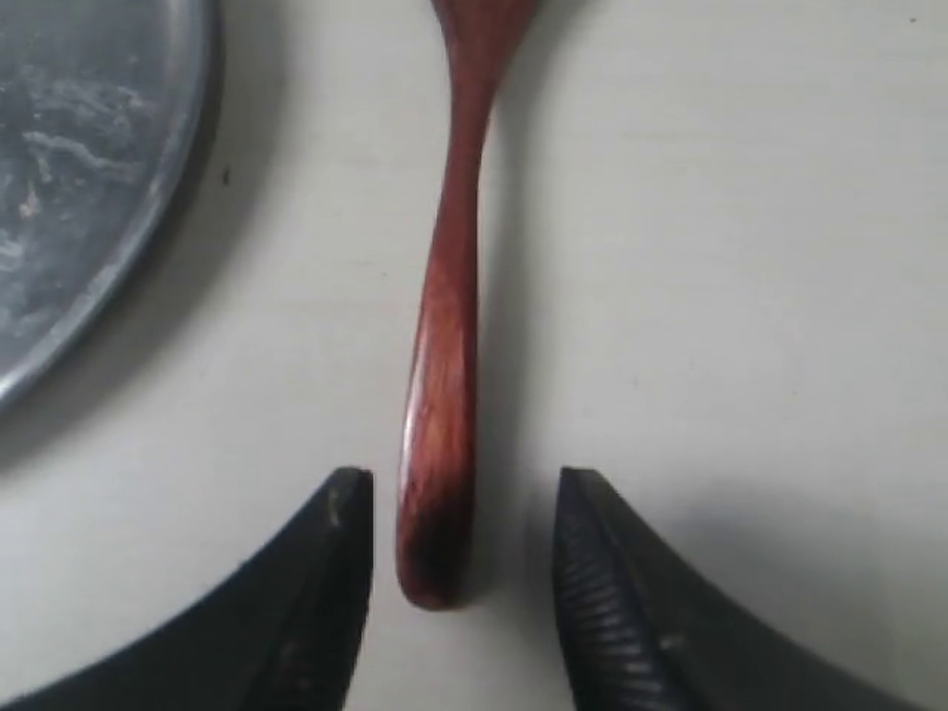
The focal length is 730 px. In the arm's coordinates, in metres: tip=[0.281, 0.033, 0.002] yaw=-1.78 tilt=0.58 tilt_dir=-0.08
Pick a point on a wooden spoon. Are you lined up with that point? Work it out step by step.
Wooden spoon: at (482, 30)
Going straight down, the gripper lands at: (473, 516)
Error right in the picture ≈ 0.000 m
Error up in the picture ≈ 0.104 m
Picture right, in the arm's axes = (cos(yaw), sin(yaw)) = (cos(-1.78), sin(-1.78)) = (-0.208, -0.978)
Picture up, in the arm's axes = (-sin(yaw), cos(yaw)) = (0.978, -0.208)
Move = error right * picture right + error up * picture up = 0.000 * (-0.208, -0.978) + 0.104 * (0.978, -0.208) = (0.102, -0.022) m
Goal = tip + move = (0.281, 0.033) + (0.102, -0.022) = (0.383, 0.011) m
Length of the move = sqrt(0.102^2 + (-0.022)^2) = 0.104 m
Lined up (within 0.02 m)? 0.104 >= 0.02, so no
